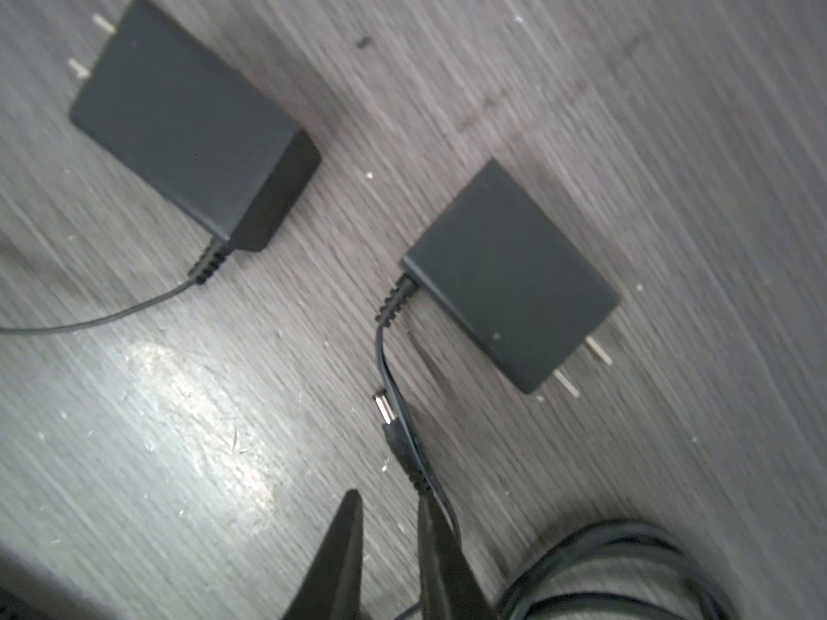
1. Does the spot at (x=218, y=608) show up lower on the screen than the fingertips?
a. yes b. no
a.
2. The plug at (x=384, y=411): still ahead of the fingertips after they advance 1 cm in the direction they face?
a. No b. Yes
b.
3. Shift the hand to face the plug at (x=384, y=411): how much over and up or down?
0.1 cm to the left, 0.7 cm up
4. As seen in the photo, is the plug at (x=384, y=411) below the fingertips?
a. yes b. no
b.
